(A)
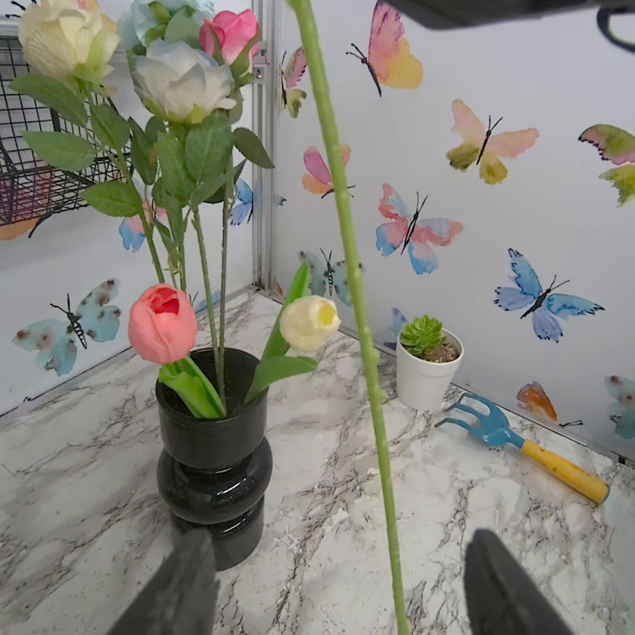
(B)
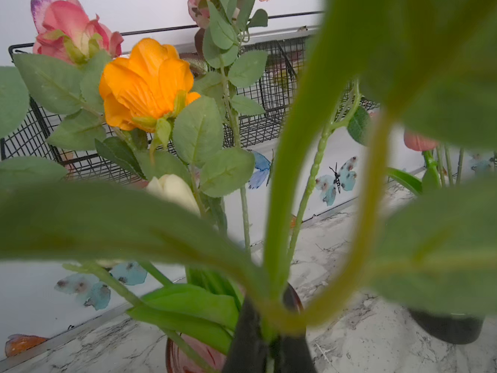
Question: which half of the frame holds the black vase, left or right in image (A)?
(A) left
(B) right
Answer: A

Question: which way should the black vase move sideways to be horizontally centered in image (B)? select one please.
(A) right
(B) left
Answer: B

